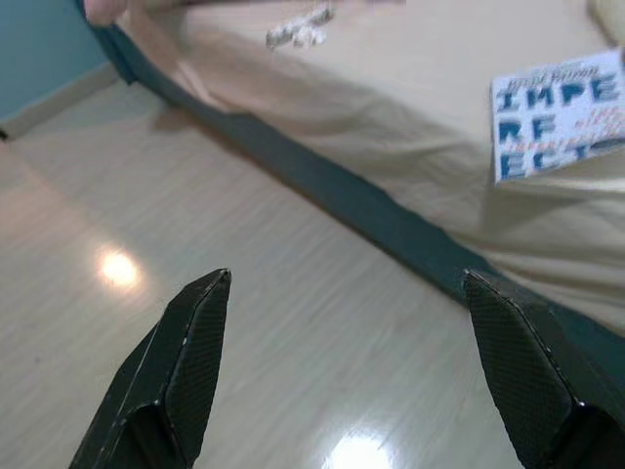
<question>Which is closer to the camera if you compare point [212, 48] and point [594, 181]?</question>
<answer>point [594, 181]</answer>
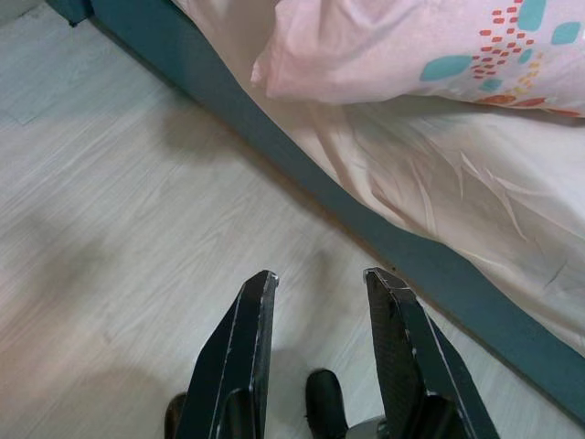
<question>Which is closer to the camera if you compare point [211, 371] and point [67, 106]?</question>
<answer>point [211, 371]</answer>
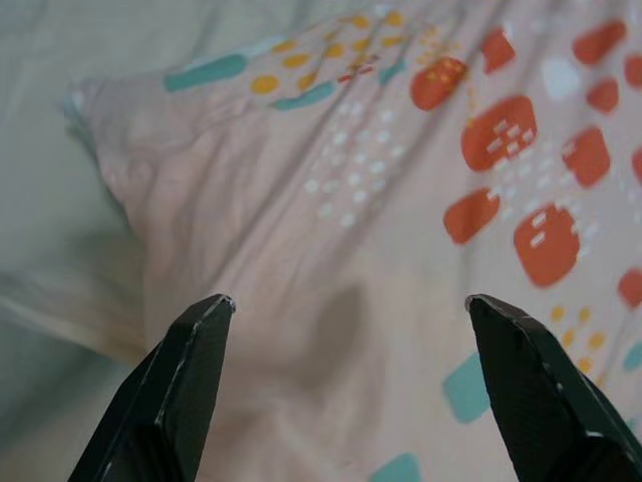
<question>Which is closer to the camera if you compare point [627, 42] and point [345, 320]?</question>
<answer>point [345, 320]</answer>
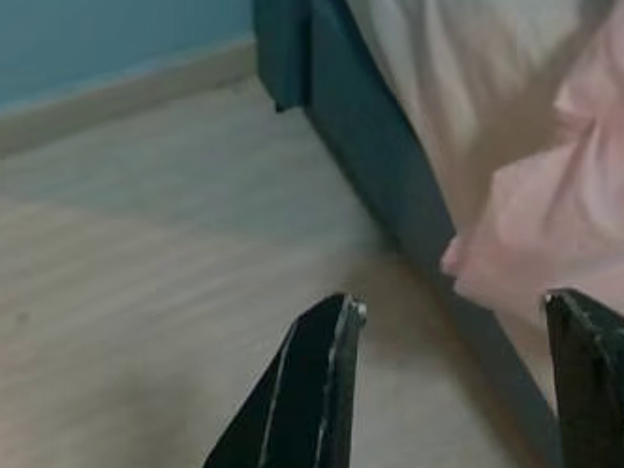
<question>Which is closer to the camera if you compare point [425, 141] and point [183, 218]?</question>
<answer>point [425, 141]</answer>
